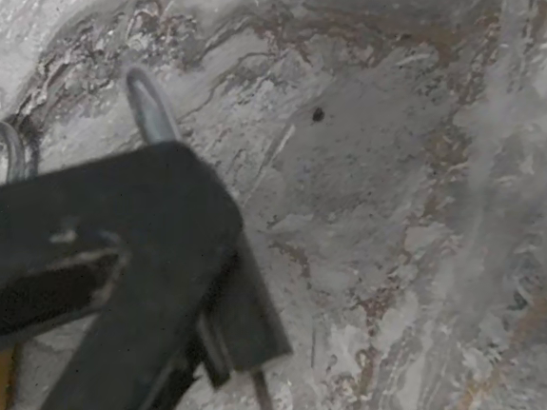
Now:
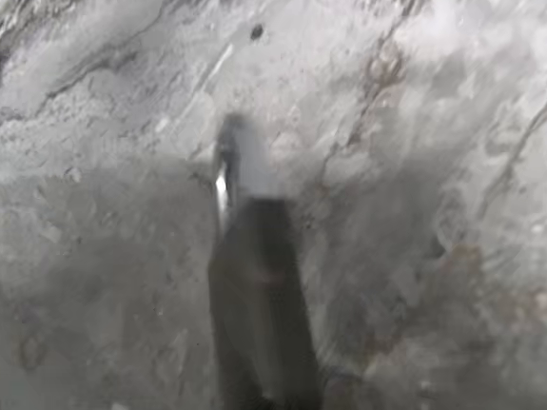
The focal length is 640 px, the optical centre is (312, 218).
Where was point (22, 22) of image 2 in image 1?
[53, 98]
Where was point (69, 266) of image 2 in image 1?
hidden
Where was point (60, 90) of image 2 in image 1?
hidden
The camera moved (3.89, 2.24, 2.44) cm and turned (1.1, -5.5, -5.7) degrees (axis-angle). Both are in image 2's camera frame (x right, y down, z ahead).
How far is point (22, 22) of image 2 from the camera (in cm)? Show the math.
In image 1: (53, 98)
Lens distortion: small, but non-square pixels can throw off triangulation
Estimated depth ≈ 26.0 cm
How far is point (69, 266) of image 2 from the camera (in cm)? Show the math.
In image 1: hidden, so can't triangulate
Estimated depth ≈ 19.9 cm
